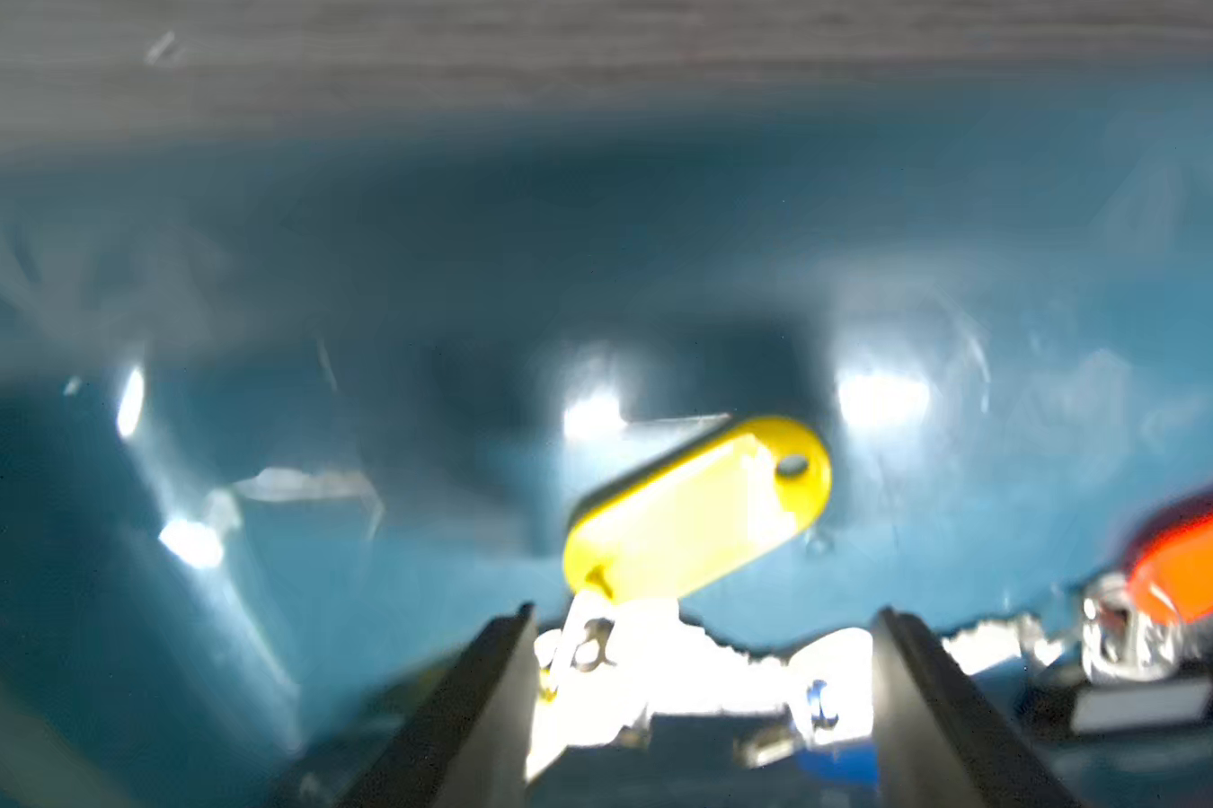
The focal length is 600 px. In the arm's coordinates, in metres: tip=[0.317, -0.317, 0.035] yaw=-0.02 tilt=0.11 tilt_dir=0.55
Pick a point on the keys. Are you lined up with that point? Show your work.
Keys: at (710, 670)
Spot straight below the gripper: (682, 585)
Gap right in the image ≈ 0.005 m
Gap up in the image ≈ -0.022 m
Image right, in the arm's axes = (cos(yaw), sin(yaw)) = (cos(-0.02), sin(-0.02)) = (1.000, -0.020)
Image up, in the arm's axes = (-sin(yaw), cos(yaw)) = (0.020, 1.000)
Move = gap right × image right + gap up × image up = 0.005 × (1.000, -0.020) + (-0.022) × (0.020, 1.000) = (0.005, -0.022) m
Goal = tip + move = (0.317, -0.317) + (0.005, -0.022) = (0.322, -0.339) m
Distance to move = √(0.005² + (-0.022)²) = 0.023 m
Lined up (within 0.02 m)? 0.023 ≥ 0.02, so no
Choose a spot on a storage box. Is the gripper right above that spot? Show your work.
Storage box: at (281, 279)
Spot straight below the gripper: (682, 585)
Gap right in the image ≈ -0.056 m
Gap up in the image ≈ 0.055 m
Image right, in the arm's axes = (cos(yaw), sin(yaw)) = (cos(-0.02), sin(-0.02)) = (1.000, -0.020)
Image up, in the arm's axes = (-sin(yaw), cos(yaw)) = (0.020, 1.000)
Move = gap right × image right + gap up × image up = -0.056 × (1.000, -0.020) + 0.055 × (0.020, 1.000) = (-0.055, 0.056) m
Goal = tip + move = (0.317, -0.317) + (-0.055, 0.056) = (0.262, -0.261) m
Distance to move = √((-0.055)² + 0.056²) = 0.078 m
Lined up (within 0.02 m)? 0.078 ≥ 0.02, so no
